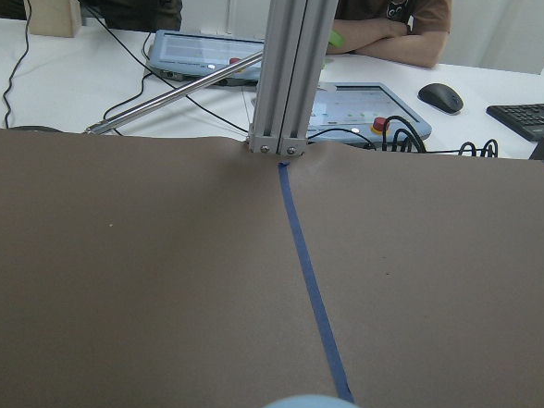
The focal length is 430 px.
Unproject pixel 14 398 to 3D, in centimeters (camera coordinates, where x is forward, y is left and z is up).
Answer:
(25.8, 15.5, -11.7)

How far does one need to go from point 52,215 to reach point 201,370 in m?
0.20

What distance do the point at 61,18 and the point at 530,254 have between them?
1.01m

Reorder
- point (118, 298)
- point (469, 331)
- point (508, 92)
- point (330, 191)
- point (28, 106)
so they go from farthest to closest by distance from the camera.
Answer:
point (508, 92), point (28, 106), point (330, 191), point (469, 331), point (118, 298)

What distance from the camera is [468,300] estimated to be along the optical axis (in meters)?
0.38

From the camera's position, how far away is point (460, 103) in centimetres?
95.1

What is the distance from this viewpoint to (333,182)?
0.49 metres

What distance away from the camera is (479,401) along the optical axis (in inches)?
11.78

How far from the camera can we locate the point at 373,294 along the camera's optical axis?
364mm

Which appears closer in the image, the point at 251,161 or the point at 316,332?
the point at 316,332

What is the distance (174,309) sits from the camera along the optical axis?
0.32 m

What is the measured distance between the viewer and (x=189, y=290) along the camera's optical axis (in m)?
0.34

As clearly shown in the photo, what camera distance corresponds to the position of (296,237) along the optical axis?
15.99 inches

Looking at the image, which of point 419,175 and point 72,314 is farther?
point 419,175

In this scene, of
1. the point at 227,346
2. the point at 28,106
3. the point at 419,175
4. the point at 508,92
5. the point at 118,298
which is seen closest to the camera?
the point at 227,346

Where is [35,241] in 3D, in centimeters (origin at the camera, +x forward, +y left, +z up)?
(35.8, 19.6, -3.1)

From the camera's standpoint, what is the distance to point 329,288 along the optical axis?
0.36 m

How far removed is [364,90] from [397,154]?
1.289 ft

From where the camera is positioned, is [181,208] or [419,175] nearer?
[181,208]

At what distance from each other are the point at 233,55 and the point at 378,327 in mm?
759

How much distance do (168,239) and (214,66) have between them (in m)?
0.60

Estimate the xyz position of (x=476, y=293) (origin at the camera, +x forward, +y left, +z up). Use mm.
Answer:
(383, -183, -80)

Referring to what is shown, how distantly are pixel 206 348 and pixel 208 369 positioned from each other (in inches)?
0.64
